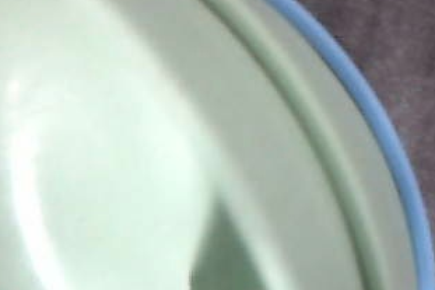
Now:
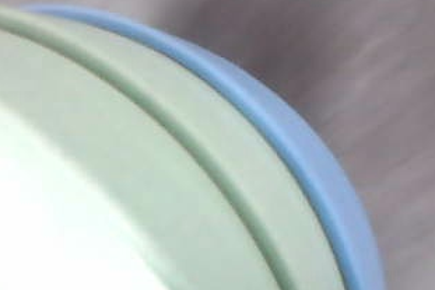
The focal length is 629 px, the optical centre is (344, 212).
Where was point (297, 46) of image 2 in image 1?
out of view
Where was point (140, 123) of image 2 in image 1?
moved
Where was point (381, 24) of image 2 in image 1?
out of view
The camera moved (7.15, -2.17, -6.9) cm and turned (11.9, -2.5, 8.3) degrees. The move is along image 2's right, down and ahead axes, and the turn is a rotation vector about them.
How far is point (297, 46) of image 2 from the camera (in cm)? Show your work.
Match in image 1: out of view, so can't triangulate
Depth ≈ 20.8 cm
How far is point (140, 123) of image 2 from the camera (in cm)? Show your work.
Match in image 1: it moved, so can't triangulate
Depth ≈ 8.6 cm
